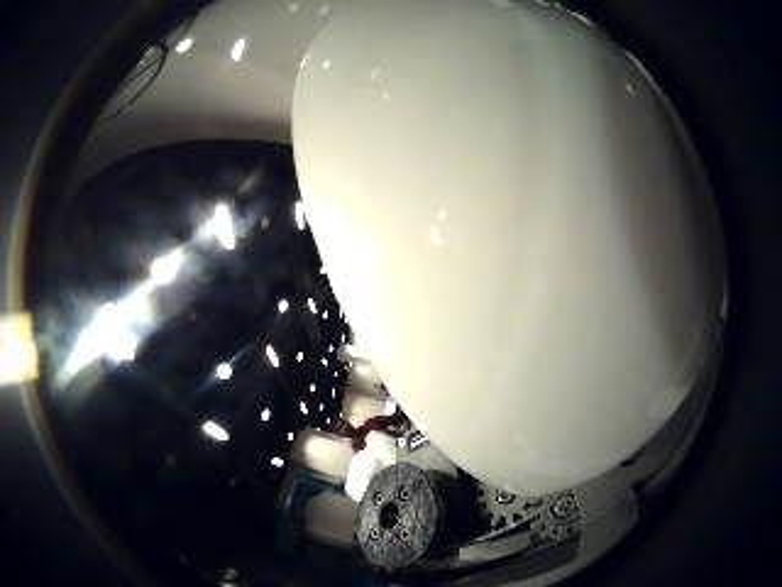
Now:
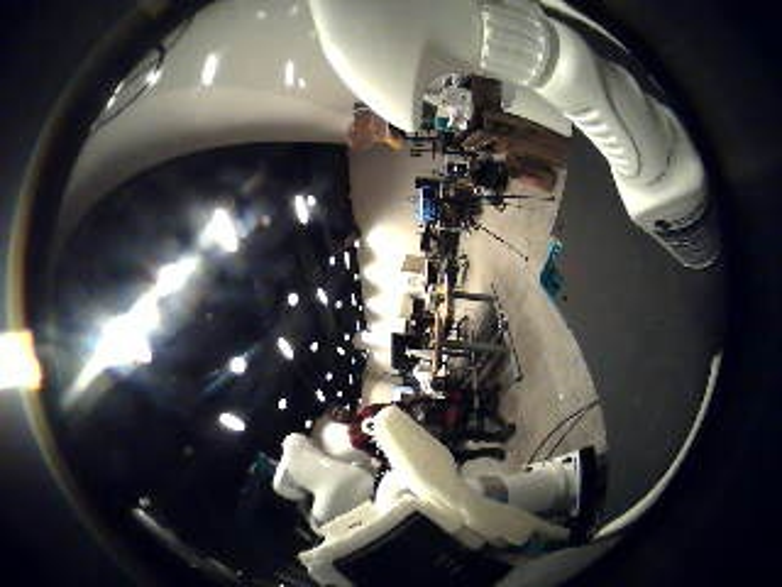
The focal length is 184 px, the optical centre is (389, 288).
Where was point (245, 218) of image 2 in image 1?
[246, 218]
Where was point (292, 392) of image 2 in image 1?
[274, 403]
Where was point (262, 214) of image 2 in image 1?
[262, 214]
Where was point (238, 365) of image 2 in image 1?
[223, 371]
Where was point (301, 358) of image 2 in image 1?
[286, 367]
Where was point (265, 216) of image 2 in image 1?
[264, 217]
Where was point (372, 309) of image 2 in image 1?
[359, 322]
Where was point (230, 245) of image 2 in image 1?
[230, 245]
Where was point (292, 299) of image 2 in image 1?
[282, 306]
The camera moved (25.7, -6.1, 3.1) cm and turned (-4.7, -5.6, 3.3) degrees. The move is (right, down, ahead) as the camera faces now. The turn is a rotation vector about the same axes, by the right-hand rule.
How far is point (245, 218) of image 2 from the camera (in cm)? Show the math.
Same point in image 1: (246, 218)
Lens distortion: too large to triangulate
Depth by eye ~ 265.8 cm
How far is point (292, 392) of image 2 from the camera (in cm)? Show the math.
Same point in image 1: (274, 403)
Lens distortion: too large to triangulate
Depth by eye ~ 411.0 cm
